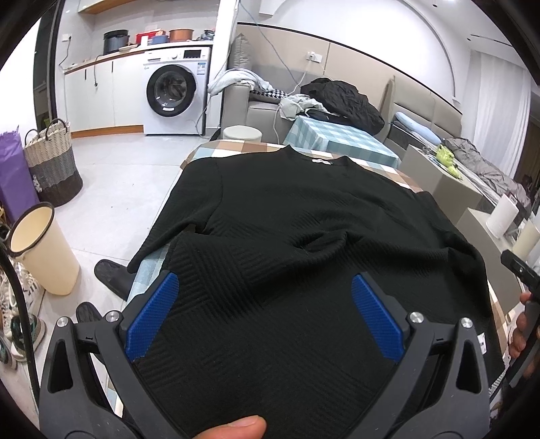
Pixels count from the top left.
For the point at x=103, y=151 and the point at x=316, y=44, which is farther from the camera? the point at x=316, y=44
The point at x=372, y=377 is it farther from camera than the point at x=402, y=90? no
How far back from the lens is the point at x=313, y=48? ~1.95m
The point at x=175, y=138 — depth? ~1.81m
